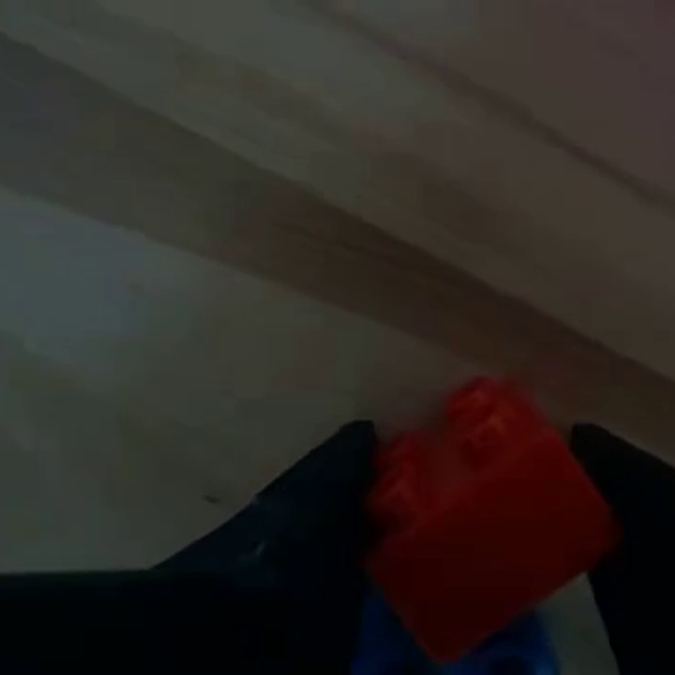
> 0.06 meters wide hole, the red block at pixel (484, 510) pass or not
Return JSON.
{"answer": true}
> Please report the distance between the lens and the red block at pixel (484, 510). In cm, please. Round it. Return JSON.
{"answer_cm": 8}
